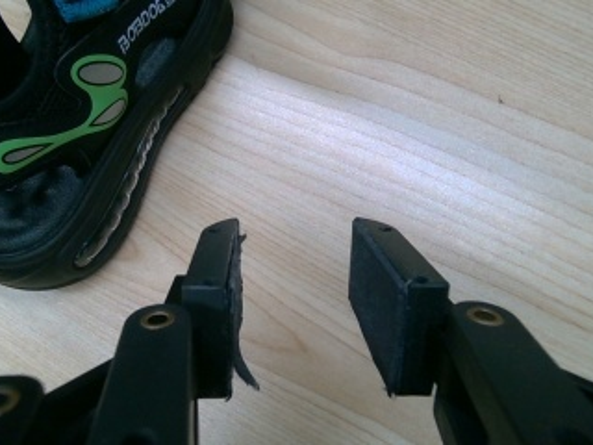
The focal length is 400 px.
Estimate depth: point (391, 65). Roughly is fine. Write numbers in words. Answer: Eighteen centimetres
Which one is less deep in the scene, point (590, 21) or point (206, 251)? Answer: Point (206, 251)
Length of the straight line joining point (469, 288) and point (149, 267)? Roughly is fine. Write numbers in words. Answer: Thirteen centimetres
